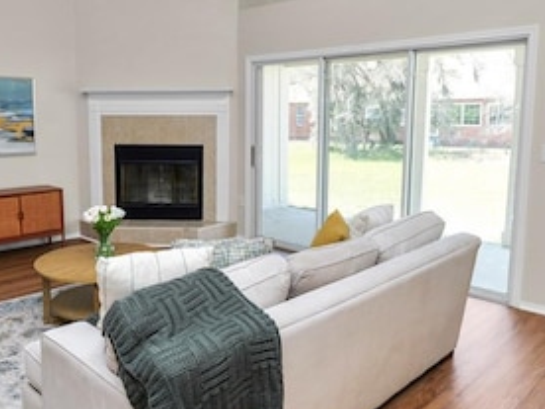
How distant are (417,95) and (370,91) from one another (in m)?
0.48

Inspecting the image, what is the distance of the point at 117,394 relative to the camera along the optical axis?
1660 mm

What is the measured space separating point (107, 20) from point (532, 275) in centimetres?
468

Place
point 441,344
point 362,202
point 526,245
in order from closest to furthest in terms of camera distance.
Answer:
point 441,344, point 526,245, point 362,202

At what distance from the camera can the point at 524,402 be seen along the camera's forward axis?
2962mm

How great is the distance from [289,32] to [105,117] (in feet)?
7.31

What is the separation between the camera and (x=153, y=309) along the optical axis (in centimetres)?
173

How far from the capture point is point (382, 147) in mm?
4972

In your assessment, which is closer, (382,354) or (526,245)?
(382,354)

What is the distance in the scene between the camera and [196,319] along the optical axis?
1.80m

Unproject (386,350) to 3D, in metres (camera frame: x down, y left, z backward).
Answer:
(0.67, -0.50, -2.58)

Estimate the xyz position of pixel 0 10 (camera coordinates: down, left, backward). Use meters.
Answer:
(-1.98, 2.79, -5.05)

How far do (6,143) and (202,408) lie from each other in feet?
15.3

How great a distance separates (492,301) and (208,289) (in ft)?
10.4

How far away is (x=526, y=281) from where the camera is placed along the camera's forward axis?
428 cm

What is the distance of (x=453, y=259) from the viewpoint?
2982mm

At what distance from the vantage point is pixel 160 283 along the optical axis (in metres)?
1.95

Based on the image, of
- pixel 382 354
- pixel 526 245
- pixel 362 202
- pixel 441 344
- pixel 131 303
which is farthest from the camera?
pixel 362 202

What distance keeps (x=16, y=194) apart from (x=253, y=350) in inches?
165

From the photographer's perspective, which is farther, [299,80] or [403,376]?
[299,80]

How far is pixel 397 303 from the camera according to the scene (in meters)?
2.54

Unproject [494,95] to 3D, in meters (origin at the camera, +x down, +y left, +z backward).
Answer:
(-0.84, -1.66, -4.33)
